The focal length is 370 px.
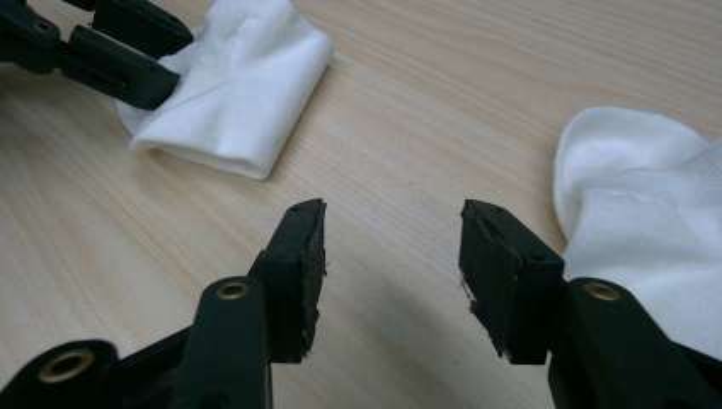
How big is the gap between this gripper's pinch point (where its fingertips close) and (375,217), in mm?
35

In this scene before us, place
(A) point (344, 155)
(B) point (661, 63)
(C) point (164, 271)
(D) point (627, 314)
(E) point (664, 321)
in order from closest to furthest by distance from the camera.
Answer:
(D) point (627, 314)
(E) point (664, 321)
(C) point (164, 271)
(A) point (344, 155)
(B) point (661, 63)

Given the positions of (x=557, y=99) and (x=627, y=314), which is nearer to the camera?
(x=627, y=314)

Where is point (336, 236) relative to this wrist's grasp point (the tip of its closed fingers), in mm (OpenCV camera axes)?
(-18, 6, 31)

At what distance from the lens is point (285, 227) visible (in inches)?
3.22

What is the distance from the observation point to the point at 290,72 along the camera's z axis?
168 mm

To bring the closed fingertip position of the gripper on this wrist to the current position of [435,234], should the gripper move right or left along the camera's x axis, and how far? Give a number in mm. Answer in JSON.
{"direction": "right", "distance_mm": 20}

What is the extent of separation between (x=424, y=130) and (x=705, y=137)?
0.124 metres

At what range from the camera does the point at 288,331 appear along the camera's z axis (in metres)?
0.072

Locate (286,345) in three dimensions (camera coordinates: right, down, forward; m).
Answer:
(-0.015, 0.028, 0.073)

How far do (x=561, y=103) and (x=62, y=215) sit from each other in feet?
0.748

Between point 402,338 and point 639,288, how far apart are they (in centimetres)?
7.9

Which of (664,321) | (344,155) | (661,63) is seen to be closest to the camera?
(664,321)

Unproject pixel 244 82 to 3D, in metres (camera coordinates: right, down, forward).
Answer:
(-0.051, -0.053, 0.162)

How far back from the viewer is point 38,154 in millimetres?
170

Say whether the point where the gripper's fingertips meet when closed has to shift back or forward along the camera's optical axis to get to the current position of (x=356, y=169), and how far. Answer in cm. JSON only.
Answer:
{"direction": "forward", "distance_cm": 4.7}

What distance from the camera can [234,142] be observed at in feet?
0.508

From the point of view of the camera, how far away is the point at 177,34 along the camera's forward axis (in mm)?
180

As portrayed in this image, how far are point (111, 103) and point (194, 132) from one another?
70 mm

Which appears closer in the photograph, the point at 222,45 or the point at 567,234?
the point at 567,234

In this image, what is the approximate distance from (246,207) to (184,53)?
88 mm

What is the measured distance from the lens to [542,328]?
0.071 meters

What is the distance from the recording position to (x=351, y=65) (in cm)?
19.5

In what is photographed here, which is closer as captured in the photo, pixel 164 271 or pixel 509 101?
pixel 164 271

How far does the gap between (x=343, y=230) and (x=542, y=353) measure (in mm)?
86

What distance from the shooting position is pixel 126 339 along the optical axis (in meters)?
0.126

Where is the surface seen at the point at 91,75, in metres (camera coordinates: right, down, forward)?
(-0.112, -0.054, 0.153)
